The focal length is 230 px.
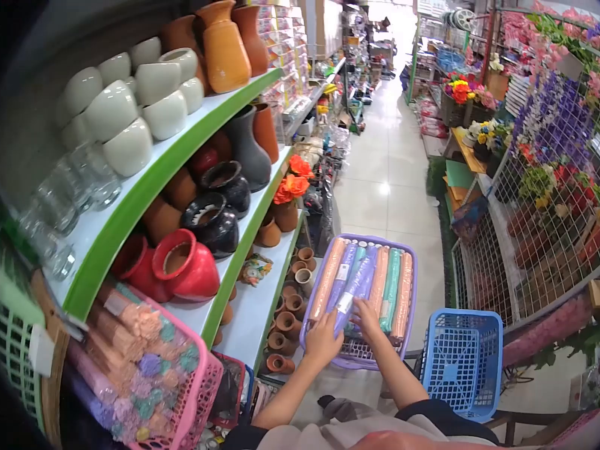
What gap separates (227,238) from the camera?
56.7 cm

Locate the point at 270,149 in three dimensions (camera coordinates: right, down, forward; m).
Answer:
(-0.108, -0.266, 0.775)

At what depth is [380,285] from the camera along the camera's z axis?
0.70 m

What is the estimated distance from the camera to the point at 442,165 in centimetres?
179.7

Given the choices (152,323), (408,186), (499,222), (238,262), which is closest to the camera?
(152,323)

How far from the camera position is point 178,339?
0.37m

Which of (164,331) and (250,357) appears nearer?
(164,331)

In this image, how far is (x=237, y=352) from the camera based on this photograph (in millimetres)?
790

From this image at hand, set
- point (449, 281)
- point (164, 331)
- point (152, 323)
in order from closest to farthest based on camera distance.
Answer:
point (152, 323), point (164, 331), point (449, 281)

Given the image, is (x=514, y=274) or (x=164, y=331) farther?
(x=514, y=274)

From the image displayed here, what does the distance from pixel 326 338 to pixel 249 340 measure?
1.627 feet

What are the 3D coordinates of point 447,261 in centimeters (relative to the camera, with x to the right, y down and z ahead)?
(115.6, 29.8, 153.1)

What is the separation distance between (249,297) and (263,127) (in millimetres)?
691

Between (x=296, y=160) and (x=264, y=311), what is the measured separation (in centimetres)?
63.2

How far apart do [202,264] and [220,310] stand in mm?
147

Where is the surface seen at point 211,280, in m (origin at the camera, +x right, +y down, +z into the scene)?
(-0.208, 0.128, 0.495)

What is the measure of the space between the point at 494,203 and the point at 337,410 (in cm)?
145.6

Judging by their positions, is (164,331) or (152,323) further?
(164,331)

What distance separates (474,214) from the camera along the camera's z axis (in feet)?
3.71

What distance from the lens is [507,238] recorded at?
0.80 m

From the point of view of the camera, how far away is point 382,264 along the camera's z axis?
0.74 meters

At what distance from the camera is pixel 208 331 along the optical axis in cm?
49.6

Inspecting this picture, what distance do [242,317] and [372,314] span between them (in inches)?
23.40
